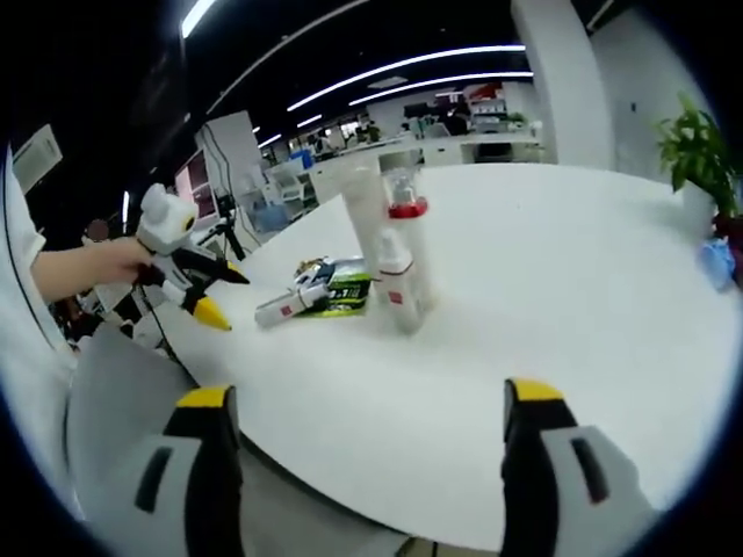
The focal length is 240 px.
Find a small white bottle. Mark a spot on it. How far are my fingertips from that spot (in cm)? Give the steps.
Where the fingertips would meet: pixel (389, 376), depth ≈ 12.8 cm
Small white bottle: pixel (396, 261), depth ≈ 22.3 cm
Forward = object depth - fingertip depth = 22.3 - 12.8 = 9.5 cm
Right of the fingertips ≈ 1.3 cm
Down from the fingertips ≈ -6.9 cm
Straight-line distance = √(forward² + right² + down²) = √(9.5² + 1.3² + (-6.9)²) = 11.8 cm
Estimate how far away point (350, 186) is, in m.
0.254
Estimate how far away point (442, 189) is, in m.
0.694
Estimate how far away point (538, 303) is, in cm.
23.7
